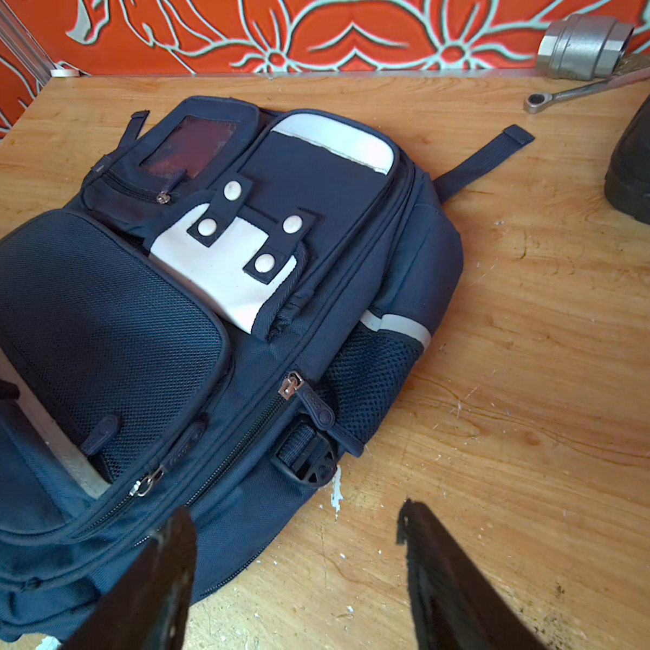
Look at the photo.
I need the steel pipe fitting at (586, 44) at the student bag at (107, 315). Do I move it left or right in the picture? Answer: left
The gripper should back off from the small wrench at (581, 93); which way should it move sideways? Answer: left
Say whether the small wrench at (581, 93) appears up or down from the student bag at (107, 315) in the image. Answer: up
